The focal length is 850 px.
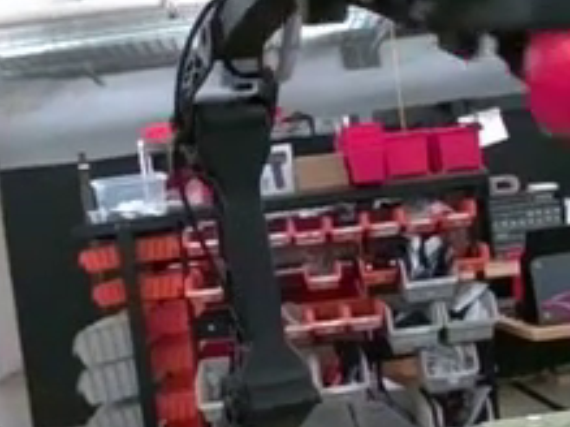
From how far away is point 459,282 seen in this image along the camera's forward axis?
2678mm

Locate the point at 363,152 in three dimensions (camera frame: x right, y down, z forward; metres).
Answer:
(0.244, -0.187, 2.712)

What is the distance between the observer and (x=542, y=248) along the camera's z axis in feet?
8.813

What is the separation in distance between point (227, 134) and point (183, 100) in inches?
1.96

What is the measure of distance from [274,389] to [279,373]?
1.5 centimetres

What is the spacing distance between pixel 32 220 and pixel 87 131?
0.911m

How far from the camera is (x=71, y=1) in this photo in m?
4.931

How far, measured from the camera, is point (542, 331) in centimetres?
254.0

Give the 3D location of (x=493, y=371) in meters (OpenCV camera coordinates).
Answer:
(0.668, 0.508, 2.708)

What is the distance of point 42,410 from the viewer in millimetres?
4562

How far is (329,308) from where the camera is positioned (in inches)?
107.05

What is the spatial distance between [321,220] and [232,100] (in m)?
2.006

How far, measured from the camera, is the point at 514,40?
405 mm

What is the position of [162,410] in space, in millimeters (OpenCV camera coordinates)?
(-448, 719, 3043)

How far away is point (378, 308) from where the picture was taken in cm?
270.2

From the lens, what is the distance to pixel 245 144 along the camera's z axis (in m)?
0.757

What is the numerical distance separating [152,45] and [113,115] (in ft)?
1.703

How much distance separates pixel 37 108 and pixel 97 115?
15.25 inches
